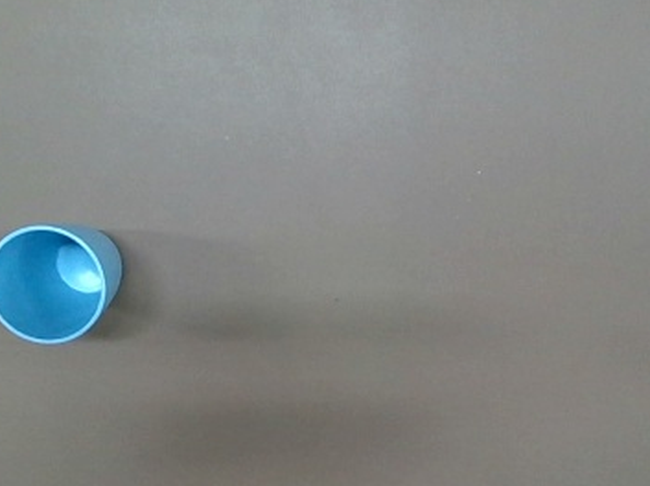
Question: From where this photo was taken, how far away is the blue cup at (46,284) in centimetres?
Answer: ~54.0cm.

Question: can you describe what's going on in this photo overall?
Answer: it's a view looking down at a mostly bare grey-brown surface. a blue cup sits at the left edge with its open end visible, and some soft shadows fall across the surface.

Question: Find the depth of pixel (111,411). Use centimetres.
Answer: ~58.3cm.

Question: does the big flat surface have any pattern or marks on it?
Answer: it's mostly plain, with just a few tiny specks here and there.

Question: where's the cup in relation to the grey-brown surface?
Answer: on it

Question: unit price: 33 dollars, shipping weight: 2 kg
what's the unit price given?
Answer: 33 dollars

